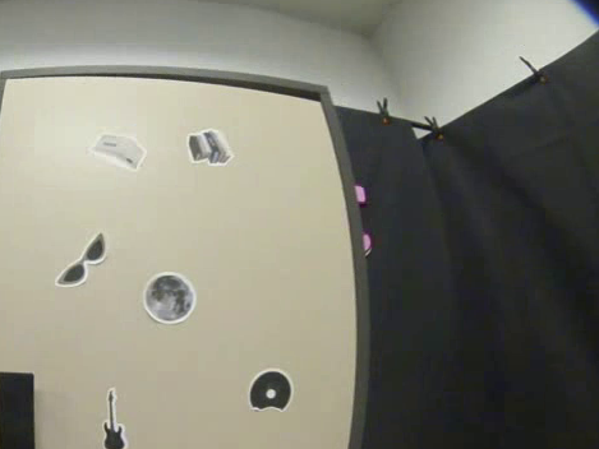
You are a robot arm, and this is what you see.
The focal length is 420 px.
Q1. Quick check: how far is point 336,412 from point 152,156? Report lengths in centimeters. Format: JSON
A1. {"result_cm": 34.9}

Q2. How far is point 132,426 to point 125,161? Report lengths in centimeters. Format: JSON
A2. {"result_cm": 29.4}

Q3. Point 381,380 — depth? Report lengths in centimeters. Format: JSON
A3. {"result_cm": 107.7}

Q4. Measure point 381,380 to point 293,417, straight line. Report lengths in centimeters. Format: JSON
A4. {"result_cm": 79.1}

Q5. In this image, is point 419,364 over 180 cm away from the camera? Format: JSON
A5. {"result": false}

